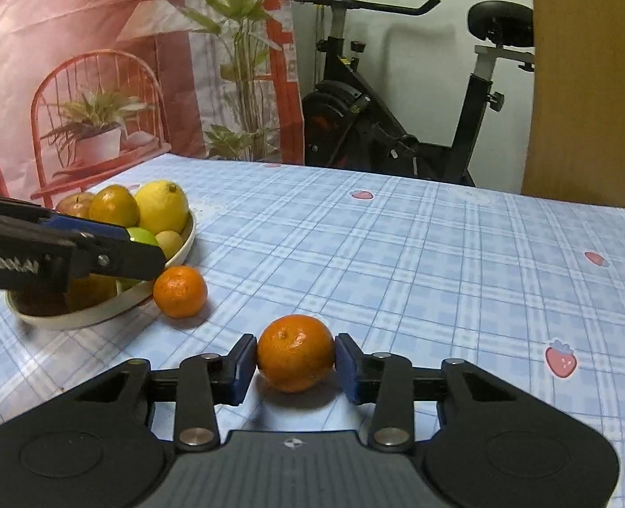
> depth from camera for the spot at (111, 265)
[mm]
Approximately 122 millimetres.
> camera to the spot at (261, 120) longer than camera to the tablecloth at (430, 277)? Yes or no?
yes
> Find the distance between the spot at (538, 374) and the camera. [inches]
5.8 inches or so.
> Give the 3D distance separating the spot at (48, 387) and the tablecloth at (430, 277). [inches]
Roughly 10.8 inches.
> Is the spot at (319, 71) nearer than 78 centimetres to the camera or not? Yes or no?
no
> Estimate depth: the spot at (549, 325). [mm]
176 millimetres, roughly.
